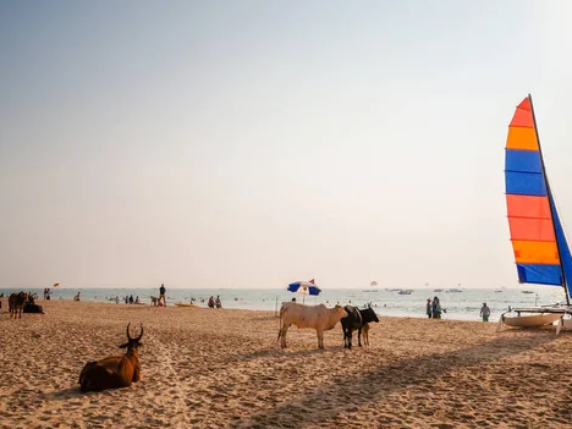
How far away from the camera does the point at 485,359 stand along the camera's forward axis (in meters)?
14.2

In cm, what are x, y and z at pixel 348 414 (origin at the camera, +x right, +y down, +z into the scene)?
(122, 387, 830)

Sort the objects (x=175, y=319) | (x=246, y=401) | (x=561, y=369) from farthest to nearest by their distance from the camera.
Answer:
(x=175, y=319)
(x=561, y=369)
(x=246, y=401)

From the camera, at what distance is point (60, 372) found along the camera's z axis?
462 inches

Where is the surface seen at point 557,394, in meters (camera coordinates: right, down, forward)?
(6.22, 4.11, 9.60)

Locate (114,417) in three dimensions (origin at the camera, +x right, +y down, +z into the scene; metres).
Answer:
(-3.09, 3.66, 7.97)

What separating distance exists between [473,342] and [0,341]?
19.7 m

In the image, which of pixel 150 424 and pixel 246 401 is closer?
pixel 150 424

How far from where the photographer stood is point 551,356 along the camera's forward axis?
1489 cm

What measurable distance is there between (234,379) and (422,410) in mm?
4805

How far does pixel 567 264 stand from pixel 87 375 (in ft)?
91.8

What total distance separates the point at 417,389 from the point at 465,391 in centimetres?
109

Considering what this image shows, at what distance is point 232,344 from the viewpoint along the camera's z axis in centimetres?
1783

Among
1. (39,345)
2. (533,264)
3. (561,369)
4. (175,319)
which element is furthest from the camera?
(175,319)

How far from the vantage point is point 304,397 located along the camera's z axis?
952 centimetres

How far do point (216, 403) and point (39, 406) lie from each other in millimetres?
3345

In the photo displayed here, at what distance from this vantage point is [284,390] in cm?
1011

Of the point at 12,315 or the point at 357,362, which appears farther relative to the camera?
the point at 12,315

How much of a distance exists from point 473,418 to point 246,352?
915 centimetres

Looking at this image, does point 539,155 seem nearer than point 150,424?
No

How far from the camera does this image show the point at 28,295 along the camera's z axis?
33.1 m

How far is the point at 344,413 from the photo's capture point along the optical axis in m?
8.39

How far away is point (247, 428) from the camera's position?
747 cm
